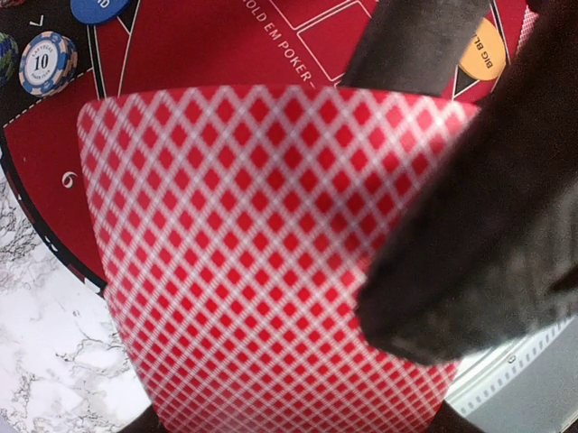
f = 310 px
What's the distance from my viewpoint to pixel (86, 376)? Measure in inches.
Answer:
Roughly 8.1 inches.
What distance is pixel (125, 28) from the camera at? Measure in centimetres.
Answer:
13.8 centimetres.
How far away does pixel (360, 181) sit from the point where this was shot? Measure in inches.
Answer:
It's roughly 1.5 inches from the lens.
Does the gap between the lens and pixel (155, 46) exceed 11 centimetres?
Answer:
yes
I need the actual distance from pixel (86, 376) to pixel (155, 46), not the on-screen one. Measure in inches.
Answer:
About 10.6 inches, straight-line.
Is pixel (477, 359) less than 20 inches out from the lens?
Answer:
yes
